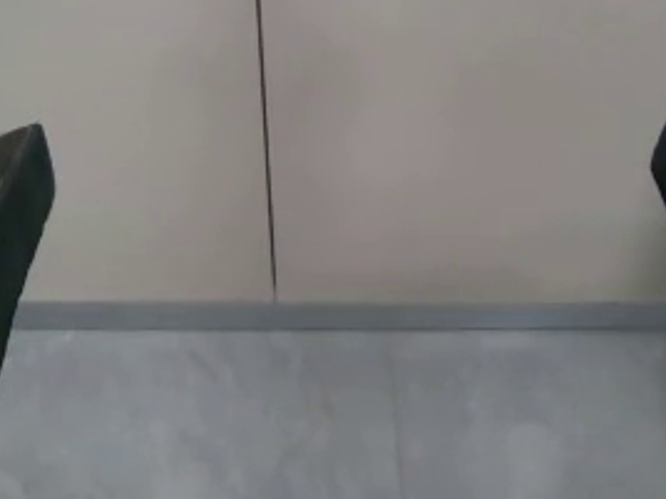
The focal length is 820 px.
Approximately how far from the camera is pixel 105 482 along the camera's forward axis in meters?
0.788

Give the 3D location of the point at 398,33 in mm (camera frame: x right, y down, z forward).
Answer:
(46, -157, 579)

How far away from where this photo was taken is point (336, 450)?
819mm

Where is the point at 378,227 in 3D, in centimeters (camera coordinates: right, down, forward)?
(3.9, -2.1, 72.6)

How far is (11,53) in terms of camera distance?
0.569 metres

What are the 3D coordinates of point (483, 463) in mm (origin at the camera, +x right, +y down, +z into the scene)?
(145, 207, 814)

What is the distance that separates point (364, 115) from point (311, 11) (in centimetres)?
10.2

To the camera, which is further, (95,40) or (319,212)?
(319,212)

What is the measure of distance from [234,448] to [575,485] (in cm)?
33.1

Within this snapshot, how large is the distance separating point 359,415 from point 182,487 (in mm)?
188

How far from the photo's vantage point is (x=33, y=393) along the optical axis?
84.5 centimetres

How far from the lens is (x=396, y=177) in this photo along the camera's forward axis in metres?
0.684

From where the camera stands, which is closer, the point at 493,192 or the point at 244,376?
the point at 493,192

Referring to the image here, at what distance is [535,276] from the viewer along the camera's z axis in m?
0.781

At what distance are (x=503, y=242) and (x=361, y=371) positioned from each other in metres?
0.227

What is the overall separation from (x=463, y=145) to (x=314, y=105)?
128mm

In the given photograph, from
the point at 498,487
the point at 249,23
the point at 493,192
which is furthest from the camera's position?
the point at 498,487

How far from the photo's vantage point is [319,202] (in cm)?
70.0

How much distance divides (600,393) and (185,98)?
0.536 metres

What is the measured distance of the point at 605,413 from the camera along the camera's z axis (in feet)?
2.796

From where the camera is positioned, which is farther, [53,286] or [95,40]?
[53,286]

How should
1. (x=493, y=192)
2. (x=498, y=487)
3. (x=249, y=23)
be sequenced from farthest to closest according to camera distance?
(x=498, y=487)
(x=493, y=192)
(x=249, y=23)

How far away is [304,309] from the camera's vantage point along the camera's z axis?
88.9 centimetres
